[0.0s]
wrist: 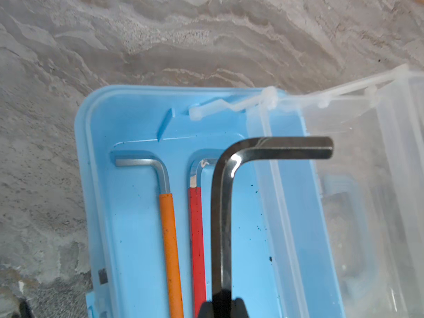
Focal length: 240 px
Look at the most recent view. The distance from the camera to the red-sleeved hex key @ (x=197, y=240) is 199 millimetres.
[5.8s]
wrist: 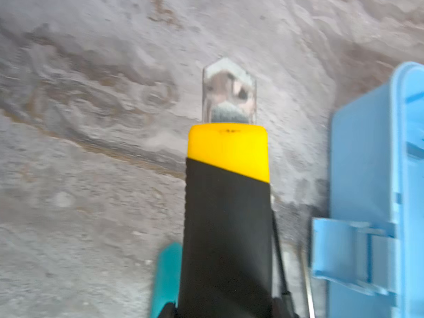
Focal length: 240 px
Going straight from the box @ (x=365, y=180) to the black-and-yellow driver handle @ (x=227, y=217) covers 149 millimetres.
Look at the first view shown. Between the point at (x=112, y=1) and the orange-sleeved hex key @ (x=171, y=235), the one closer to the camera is the orange-sleeved hex key @ (x=171, y=235).
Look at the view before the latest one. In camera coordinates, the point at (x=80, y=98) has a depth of 200 millimetres.
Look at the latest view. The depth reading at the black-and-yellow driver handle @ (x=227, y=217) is 79 millimetres.
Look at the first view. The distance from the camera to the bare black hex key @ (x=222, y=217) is 87 millimetres.
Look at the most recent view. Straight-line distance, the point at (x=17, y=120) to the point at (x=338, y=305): 274 millimetres.
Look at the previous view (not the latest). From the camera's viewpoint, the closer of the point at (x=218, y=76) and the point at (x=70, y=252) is the point at (x=70, y=252).
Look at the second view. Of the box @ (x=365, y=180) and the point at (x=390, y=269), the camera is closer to the point at (x=390, y=269).
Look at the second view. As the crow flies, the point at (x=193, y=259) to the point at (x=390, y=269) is 140 millimetres.
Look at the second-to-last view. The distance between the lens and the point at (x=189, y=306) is 191 millimetres.
